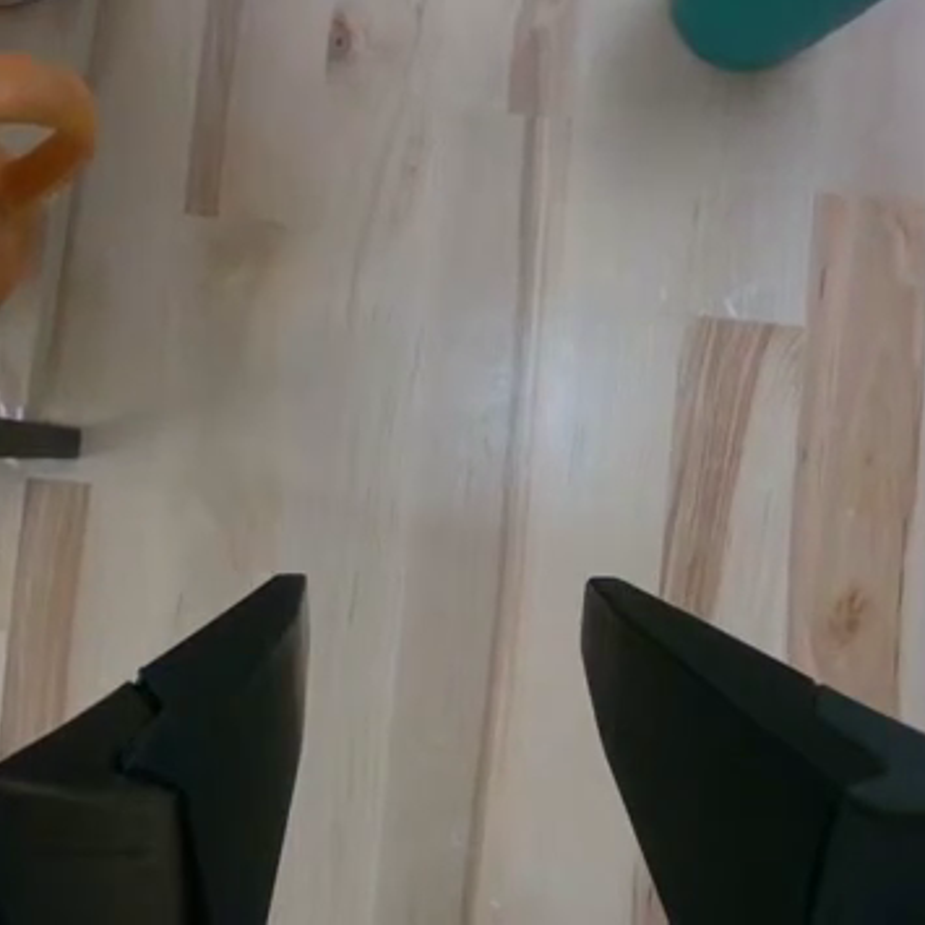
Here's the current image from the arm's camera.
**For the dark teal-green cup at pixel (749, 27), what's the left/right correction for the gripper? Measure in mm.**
right by 110

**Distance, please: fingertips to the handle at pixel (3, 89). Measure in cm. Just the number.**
13.6

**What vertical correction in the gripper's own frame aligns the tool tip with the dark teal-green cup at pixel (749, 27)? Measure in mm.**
up by 95

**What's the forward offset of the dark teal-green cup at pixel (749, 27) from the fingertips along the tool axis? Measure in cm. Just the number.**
20.4

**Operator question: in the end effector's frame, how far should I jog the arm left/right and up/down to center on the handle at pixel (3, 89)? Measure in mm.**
left by 83, up by 68

